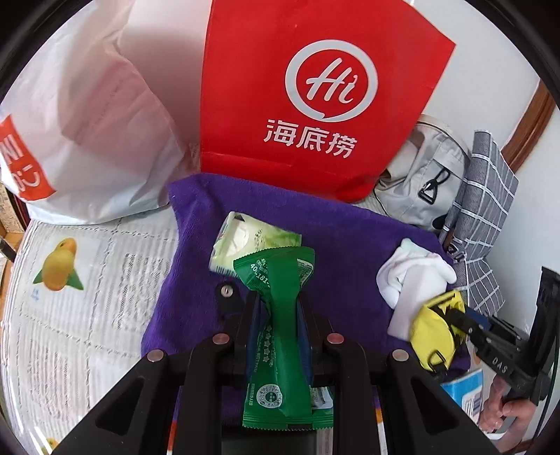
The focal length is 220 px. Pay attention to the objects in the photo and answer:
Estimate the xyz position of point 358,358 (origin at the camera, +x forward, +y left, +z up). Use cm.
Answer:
(6.2, -2.8, -4.0)

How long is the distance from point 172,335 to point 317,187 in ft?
0.722

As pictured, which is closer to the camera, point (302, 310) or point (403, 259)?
point (302, 310)

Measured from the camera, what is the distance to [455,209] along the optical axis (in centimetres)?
24.0

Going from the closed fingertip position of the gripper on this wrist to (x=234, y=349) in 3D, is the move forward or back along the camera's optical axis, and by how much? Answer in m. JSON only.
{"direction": "back", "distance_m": 0.058}

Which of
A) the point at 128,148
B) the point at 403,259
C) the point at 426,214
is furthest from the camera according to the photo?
the point at 426,214

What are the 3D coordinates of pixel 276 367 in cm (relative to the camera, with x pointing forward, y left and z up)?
(9.1, 0.0, -5.9)

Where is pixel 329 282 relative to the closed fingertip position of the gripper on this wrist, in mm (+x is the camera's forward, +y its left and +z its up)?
(83, -54, -6)

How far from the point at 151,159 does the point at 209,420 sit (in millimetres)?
209

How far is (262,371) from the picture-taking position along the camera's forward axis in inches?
3.58

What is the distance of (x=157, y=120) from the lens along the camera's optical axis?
155 millimetres

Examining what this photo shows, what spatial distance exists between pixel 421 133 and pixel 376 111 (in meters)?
0.110

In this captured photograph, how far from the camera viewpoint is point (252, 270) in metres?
0.126

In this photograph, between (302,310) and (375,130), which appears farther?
(375,130)

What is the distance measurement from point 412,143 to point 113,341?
0.420 meters

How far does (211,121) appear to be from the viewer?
177 mm

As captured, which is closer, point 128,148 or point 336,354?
point 336,354

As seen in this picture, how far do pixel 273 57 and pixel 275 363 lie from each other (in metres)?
0.210

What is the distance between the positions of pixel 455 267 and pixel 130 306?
15.92 inches

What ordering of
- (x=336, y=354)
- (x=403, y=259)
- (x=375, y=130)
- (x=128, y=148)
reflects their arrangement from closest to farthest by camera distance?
(x=336, y=354), (x=128, y=148), (x=375, y=130), (x=403, y=259)

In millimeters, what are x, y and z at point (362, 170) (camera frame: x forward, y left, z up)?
(235, -104, 87)

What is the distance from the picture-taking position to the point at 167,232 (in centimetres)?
20.5

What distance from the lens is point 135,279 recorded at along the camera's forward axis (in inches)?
6.69

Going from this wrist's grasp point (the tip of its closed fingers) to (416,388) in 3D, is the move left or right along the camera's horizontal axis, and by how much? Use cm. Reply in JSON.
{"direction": "right", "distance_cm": 4.6}

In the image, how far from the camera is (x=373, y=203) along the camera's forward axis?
0.322m

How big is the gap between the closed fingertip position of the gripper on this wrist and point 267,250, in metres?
0.031

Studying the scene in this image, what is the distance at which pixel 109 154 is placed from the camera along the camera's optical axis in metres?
0.119
